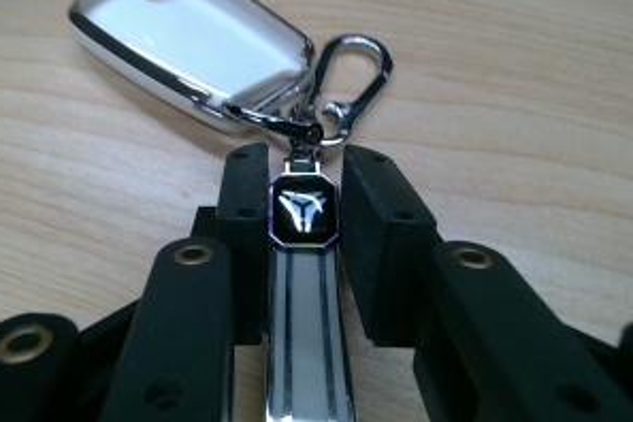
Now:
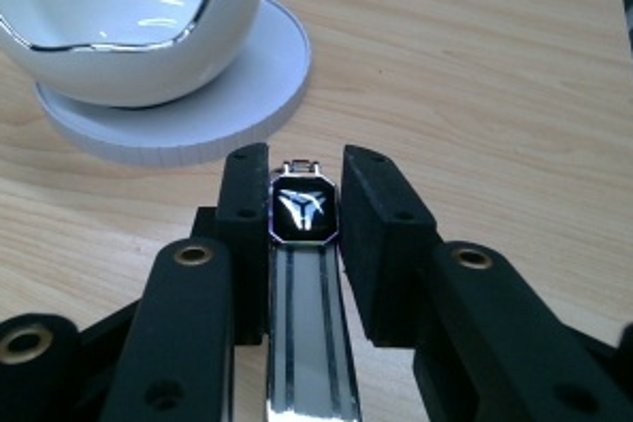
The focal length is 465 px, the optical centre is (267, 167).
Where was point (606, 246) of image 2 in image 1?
out of view
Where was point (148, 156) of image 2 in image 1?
out of view
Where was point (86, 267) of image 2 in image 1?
out of view
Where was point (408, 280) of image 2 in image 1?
on the gripper
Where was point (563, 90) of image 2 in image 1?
out of view
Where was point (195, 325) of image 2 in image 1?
on the gripper
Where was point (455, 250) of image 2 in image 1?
on the gripper
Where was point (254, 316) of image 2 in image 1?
on the gripper
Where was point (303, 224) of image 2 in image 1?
moved
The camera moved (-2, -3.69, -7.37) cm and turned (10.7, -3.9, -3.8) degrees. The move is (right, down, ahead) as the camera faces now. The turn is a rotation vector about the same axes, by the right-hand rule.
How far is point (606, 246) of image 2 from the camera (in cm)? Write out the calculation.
Same point in image 1: out of view, so can't triangulate
Estimated depth ≈ 22.0 cm
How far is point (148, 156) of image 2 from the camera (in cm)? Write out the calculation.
Same point in image 1: out of view, so can't triangulate
Estimated depth ≈ 23.8 cm
